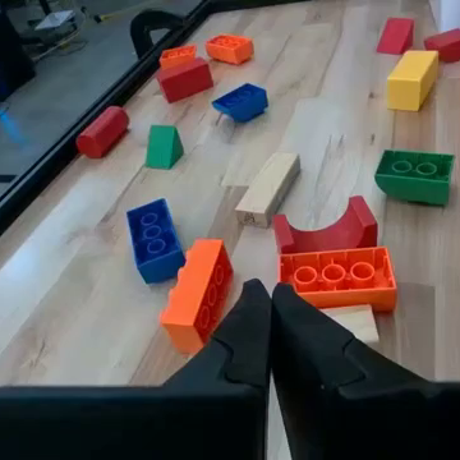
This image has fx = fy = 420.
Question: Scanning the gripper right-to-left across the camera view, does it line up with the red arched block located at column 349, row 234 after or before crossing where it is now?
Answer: Before.

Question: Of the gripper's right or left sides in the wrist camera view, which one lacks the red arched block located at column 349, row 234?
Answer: Left.

